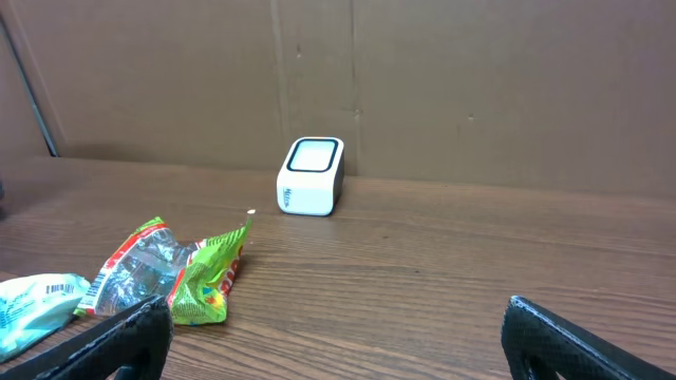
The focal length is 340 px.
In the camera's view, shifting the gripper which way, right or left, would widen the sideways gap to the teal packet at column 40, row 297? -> right
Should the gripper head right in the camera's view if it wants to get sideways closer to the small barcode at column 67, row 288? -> no
